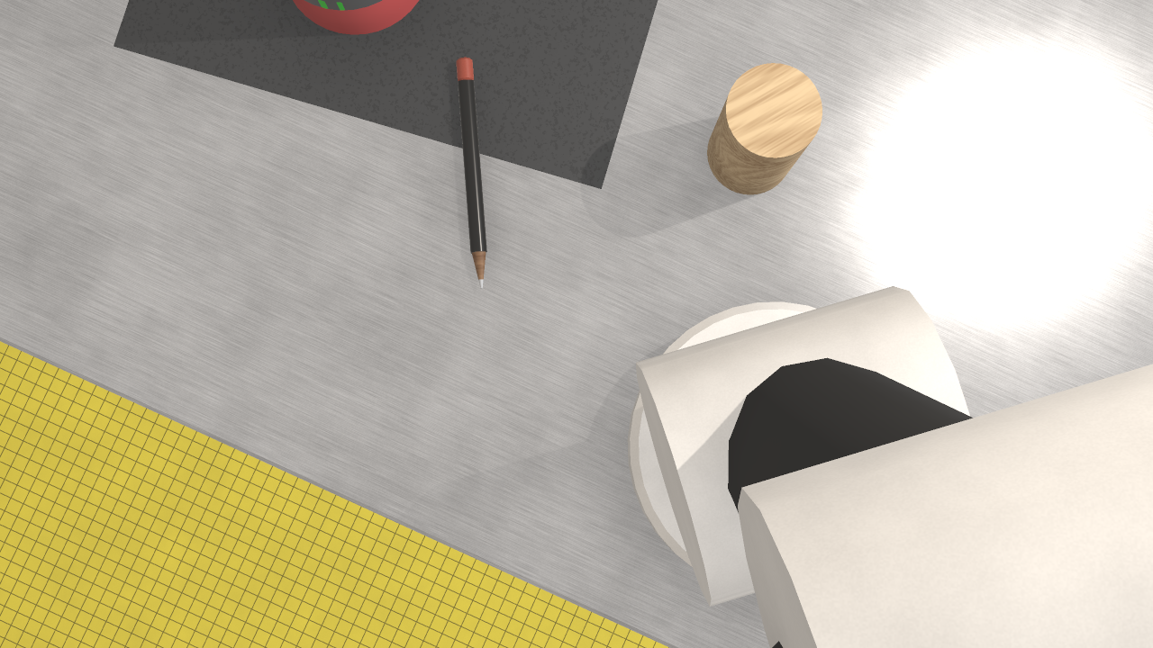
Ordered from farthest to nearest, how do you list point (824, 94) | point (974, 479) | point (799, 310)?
1. point (824, 94)
2. point (799, 310)
3. point (974, 479)

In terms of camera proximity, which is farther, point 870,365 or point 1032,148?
point 1032,148

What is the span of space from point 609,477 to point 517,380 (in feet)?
0.218

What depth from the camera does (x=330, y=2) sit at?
689 mm

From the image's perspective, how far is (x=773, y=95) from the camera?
648mm

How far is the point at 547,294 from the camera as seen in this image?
2.388 ft

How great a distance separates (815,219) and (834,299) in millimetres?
42

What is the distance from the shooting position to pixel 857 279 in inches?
28.71

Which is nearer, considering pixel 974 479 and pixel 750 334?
pixel 974 479

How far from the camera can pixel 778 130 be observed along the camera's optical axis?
646 millimetres

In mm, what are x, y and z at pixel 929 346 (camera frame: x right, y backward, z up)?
(138, -569, -9)

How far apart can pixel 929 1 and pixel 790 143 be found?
155 millimetres

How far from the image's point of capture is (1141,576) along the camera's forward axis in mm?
306

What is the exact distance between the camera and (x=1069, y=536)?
12.28 inches

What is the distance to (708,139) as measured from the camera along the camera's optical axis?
73.6cm

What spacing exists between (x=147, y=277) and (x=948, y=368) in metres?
0.398

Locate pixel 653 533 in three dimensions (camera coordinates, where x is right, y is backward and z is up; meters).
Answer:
(0.038, -0.717, -0.103)
